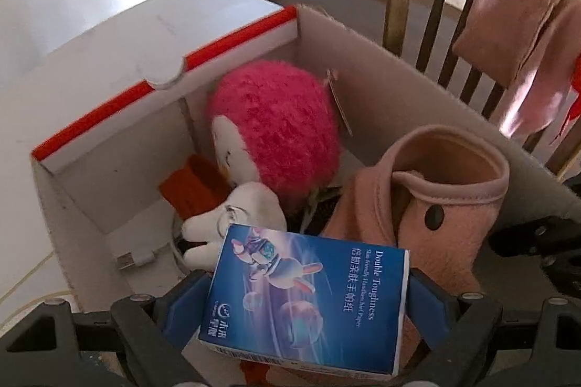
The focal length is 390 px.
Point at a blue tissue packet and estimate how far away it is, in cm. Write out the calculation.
Location: (307, 299)
Opposite edges: (209, 287), (403, 317)
Span in the image = sqrt((403 - 209)^2 + (317 - 287)^2) = 196 px
Actual span ≈ 6.8 cm
Depth = focal length * actual span / span in the image = 390 * 6.8 / 196 = 13.5 cm
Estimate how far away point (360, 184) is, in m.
0.224
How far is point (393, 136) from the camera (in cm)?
26.0
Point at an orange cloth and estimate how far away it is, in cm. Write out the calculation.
Location: (194, 184)
Opposite edges: (173, 206), (218, 170)
Span in the image = sqrt((218 - 173)^2 + (206 - 170)^2) = 58 px
Actual span ≈ 3.7 cm
Depth = focal length * actual span / span in the image = 390 * 3.7 / 58 = 24.9 cm
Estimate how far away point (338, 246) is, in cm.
13.8
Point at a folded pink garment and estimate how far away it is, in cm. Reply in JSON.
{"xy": [436, 200], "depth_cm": 17.6}
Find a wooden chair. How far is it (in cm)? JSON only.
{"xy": [436, 7], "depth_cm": 63.6}
